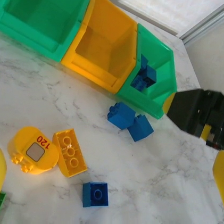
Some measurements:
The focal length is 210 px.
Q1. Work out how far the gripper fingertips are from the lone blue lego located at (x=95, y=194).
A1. about 23.1cm

